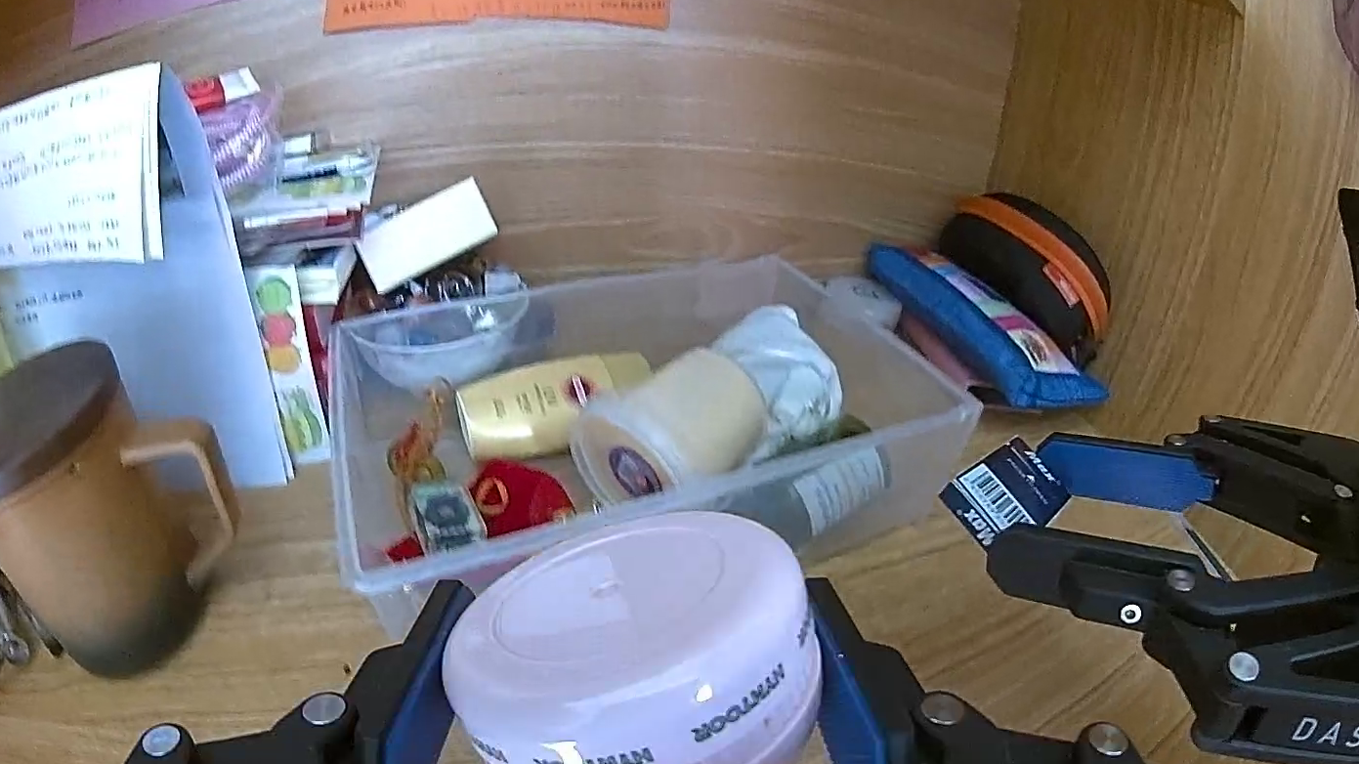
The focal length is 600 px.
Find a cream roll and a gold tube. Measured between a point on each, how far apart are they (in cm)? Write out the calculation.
Cream roll: pixel (666, 430), depth ≈ 22.4 cm
Gold tube: pixel (538, 405), depth ≈ 29.2 cm
Offset across the image ≈ 6.0 cm
Depth offset = 29.2 − 22.4 = 6.8 cm
Distance = √(offset across the image² + depth offset²) = √(6.0² + 6.8²) = 9.1 cm
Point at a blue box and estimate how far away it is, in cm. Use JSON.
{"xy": [1003, 489], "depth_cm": 13.7}
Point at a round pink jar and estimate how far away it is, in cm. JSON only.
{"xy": [632, 676], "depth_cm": 7.7}
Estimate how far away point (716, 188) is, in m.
0.395
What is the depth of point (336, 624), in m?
0.214
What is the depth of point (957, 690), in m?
0.208
